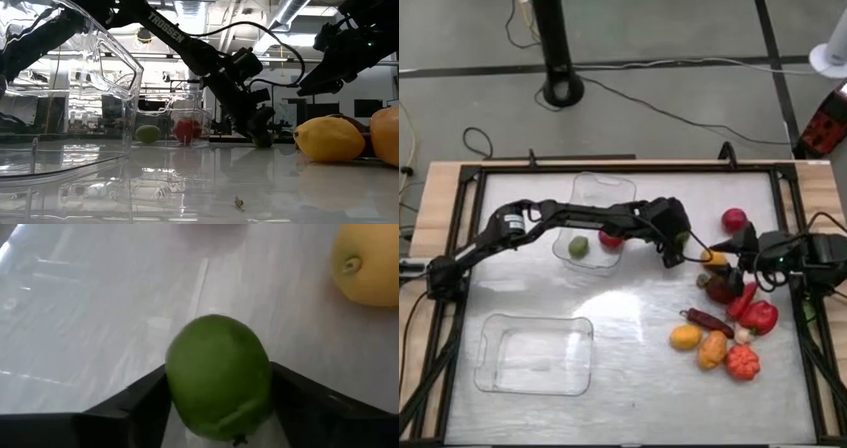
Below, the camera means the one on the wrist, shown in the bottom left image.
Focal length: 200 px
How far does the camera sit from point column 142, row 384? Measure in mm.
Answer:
79
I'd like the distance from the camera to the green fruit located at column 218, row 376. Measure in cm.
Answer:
8.0
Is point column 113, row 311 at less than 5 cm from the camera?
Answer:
nope
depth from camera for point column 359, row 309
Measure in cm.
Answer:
11.5
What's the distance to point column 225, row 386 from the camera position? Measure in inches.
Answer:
3.1
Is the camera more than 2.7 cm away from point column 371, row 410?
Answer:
yep
